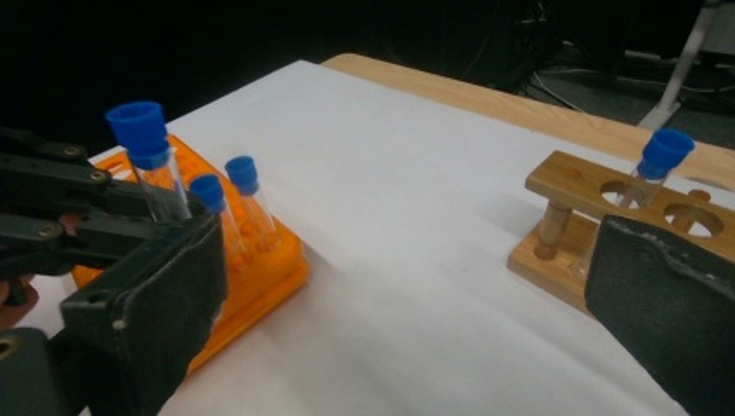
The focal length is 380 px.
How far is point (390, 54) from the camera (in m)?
1.612
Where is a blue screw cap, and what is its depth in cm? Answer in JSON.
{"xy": [205, 186], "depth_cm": 19.9}
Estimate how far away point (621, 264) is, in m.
0.076
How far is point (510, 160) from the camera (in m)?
0.364
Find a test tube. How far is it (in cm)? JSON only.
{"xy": [134, 117], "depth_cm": 12.4}
